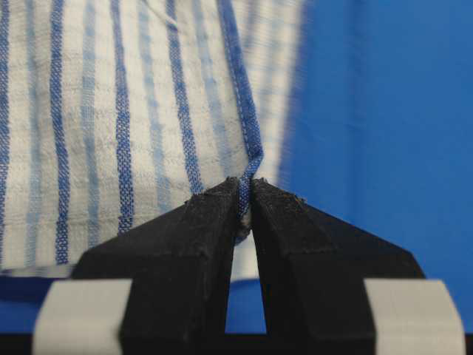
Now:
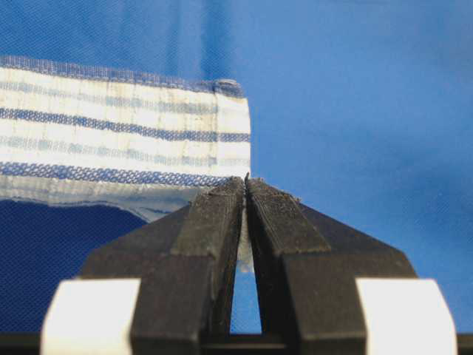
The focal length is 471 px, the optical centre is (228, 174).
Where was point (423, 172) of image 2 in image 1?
out of view
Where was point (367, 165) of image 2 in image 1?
out of view
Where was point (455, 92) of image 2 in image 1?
out of view
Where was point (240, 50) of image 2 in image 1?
out of view
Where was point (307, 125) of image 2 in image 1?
out of view
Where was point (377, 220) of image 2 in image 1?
out of view
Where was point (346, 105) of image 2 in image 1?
out of view
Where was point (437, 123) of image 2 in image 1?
out of view
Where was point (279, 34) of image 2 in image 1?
out of view
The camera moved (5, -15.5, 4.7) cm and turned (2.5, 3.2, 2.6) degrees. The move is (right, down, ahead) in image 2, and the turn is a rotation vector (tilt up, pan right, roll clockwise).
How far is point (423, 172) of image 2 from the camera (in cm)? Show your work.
In image 1: out of view, so can't triangulate
Estimated depth ≈ 26.8 cm
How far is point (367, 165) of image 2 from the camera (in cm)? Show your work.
In image 1: out of view, so can't triangulate
Estimated depth ≈ 26.2 cm
